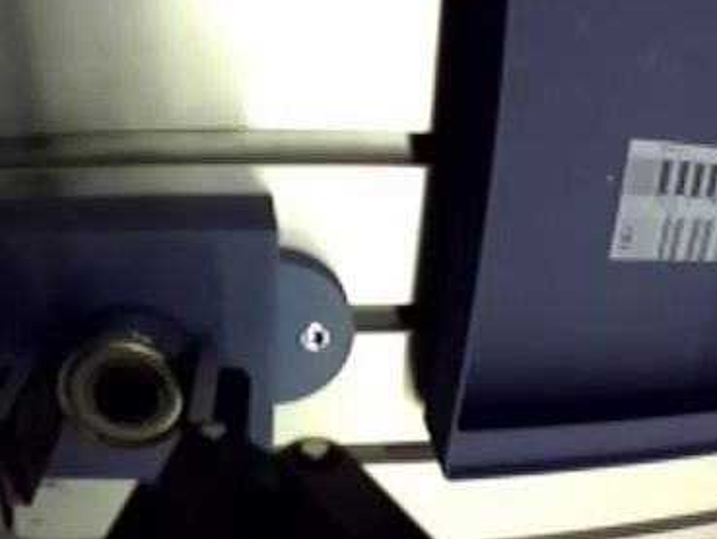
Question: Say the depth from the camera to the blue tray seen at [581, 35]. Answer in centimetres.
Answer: 17.9

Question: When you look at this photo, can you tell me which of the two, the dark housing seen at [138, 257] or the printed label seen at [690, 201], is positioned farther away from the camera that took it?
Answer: printed label

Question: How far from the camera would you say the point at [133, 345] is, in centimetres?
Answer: 16.2

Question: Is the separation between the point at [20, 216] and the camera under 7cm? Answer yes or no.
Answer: no

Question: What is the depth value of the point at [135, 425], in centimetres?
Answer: 17.0

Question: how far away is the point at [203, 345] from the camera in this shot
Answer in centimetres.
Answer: 17.8

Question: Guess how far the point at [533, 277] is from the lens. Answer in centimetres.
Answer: 20.7

